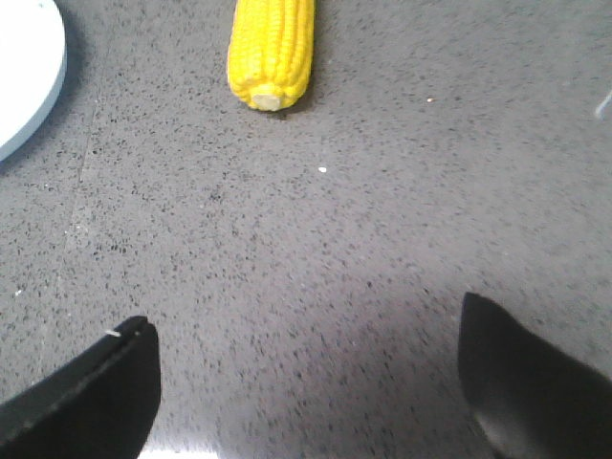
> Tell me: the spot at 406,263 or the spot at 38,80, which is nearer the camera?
The spot at 406,263
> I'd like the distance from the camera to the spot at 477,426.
9.3 in
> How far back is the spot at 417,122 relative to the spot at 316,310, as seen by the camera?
1.8 in
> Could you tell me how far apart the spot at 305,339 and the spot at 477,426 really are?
3.8 in
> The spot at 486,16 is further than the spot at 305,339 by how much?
3.3 in
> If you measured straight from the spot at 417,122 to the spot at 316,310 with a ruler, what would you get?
5.4 in
